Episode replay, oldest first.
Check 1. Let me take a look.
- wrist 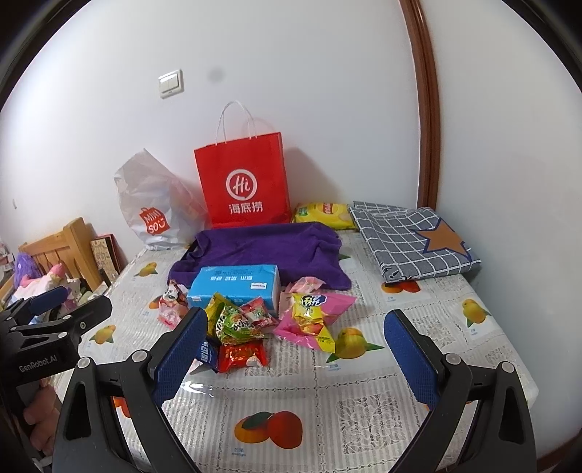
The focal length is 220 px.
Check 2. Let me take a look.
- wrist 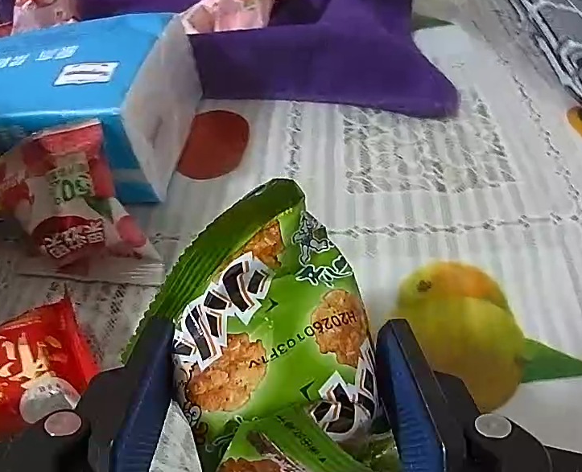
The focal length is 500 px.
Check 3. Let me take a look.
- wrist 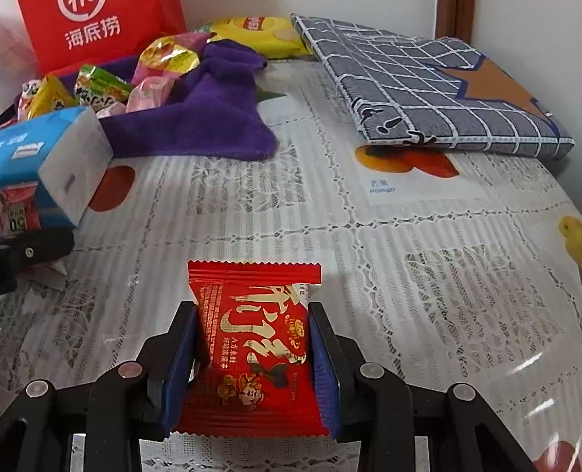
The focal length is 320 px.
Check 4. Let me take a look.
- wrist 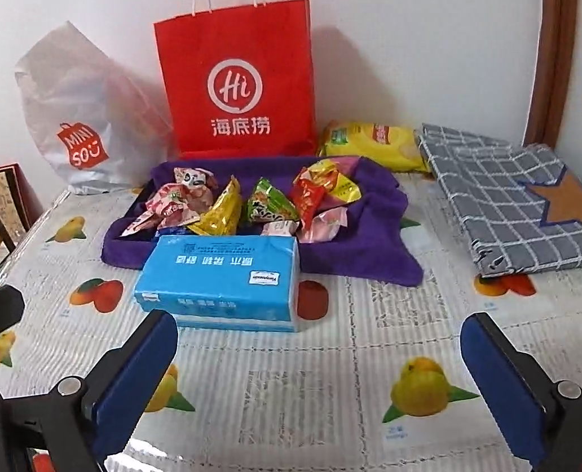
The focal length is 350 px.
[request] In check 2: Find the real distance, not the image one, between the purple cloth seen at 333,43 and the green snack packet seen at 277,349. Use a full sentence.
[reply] The Euclidean distance from the purple cloth seen at 333,43 to the green snack packet seen at 277,349 measures 183mm.
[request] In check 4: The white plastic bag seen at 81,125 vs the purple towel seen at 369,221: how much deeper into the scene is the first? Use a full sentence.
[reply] The difference in camera distance, the white plastic bag seen at 81,125 minus the purple towel seen at 369,221, is 66mm.
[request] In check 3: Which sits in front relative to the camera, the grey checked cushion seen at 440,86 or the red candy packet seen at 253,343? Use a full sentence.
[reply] Between the grey checked cushion seen at 440,86 and the red candy packet seen at 253,343, the lens is nearest to the red candy packet.
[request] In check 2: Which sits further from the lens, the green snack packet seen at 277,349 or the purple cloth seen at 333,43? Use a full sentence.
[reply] Between the purple cloth seen at 333,43 and the green snack packet seen at 277,349, the object deeper in the scene is the purple cloth.
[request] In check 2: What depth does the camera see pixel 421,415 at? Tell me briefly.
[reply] The camera is separated from pixel 421,415 by 85mm.
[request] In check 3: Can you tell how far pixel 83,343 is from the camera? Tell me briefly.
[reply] The image puts pixel 83,343 at a depth of 125mm.
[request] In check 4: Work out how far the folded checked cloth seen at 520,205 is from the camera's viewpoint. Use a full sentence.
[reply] Seen from the camera, the folded checked cloth seen at 520,205 lies at a depth of 417mm.
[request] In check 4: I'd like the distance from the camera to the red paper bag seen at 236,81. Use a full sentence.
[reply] From the lens, the red paper bag seen at 236,81 is about 463mm away.
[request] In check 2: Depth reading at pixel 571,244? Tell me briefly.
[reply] The z-distance from the camera to pixel 571,244 is 174mm.
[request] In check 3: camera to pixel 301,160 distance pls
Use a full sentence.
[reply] From where the picture was taken, pixel 301,160 is about 219mm away.
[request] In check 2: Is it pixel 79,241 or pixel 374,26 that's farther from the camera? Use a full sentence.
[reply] Of pixel 79,241 and pixel 374,26, the one farther from the camera is pixel 374,26.
